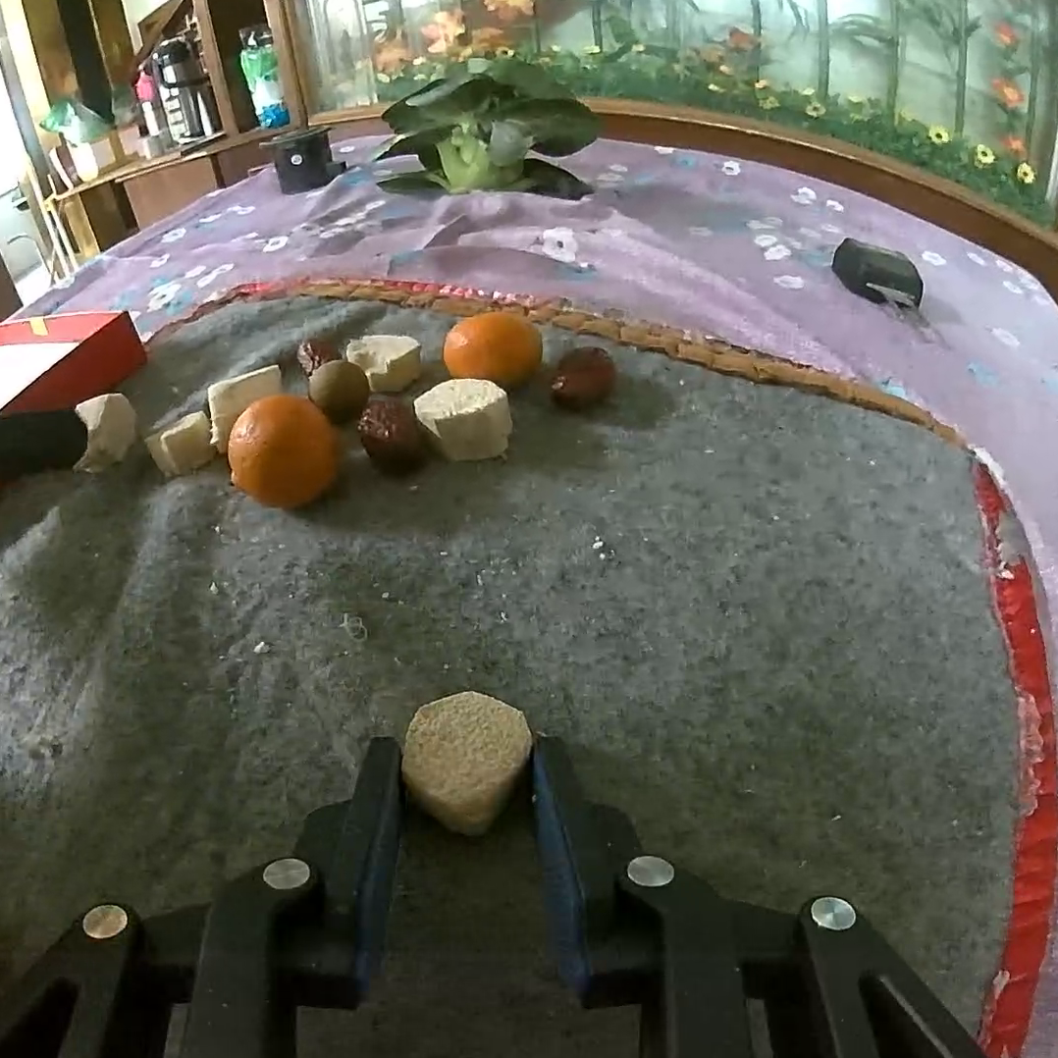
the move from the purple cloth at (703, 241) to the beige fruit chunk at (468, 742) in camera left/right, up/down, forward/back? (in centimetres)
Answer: Left: 15.5 centimeters / down: 26.0 centimeters / back: 19.3 centimeters
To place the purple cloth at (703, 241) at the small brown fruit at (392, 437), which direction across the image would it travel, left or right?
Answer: Left
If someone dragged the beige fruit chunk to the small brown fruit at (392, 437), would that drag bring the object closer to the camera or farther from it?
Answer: Farther
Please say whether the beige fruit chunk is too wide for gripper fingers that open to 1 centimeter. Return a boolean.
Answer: True
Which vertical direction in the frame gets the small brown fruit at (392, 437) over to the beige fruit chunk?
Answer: Down
